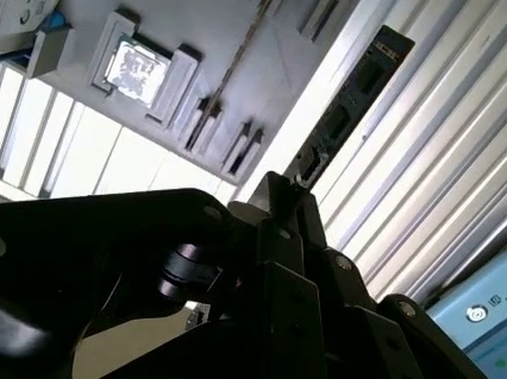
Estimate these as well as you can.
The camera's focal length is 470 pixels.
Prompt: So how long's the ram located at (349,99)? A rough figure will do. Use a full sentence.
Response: The maximum extent of the ram located at (349,99) is roughly 0.05 m.

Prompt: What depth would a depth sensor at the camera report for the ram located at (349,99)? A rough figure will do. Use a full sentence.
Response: From the lens, the ram located at (349,99) is about 0.15 m away.

